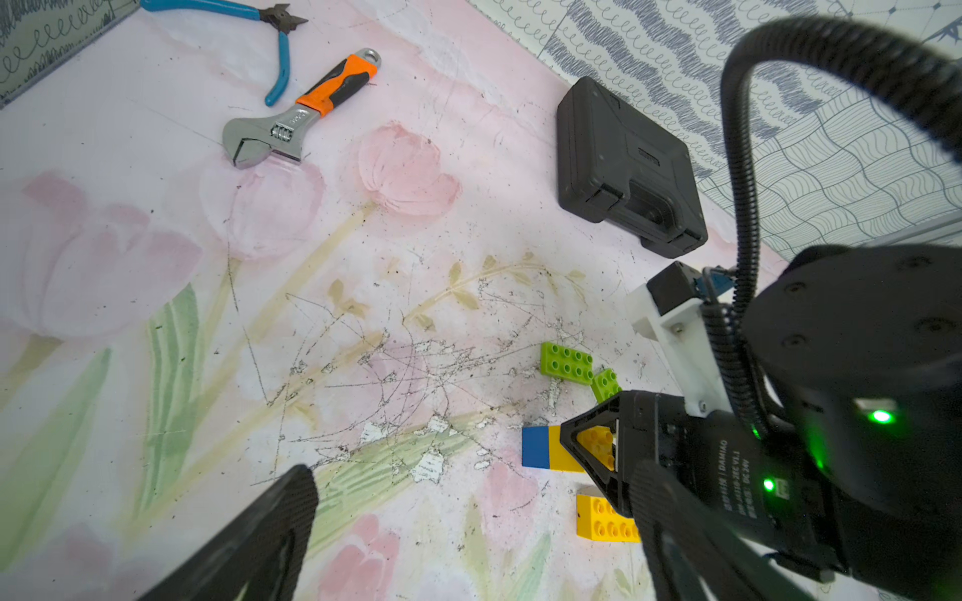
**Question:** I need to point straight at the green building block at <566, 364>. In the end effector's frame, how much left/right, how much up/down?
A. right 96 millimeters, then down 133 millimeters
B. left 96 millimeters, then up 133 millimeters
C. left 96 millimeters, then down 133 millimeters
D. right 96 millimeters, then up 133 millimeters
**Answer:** A. right 96 millimeters, then down 133 millimeters

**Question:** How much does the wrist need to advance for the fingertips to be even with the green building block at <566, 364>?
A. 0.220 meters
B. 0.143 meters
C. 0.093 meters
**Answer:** A. 0.220 meters

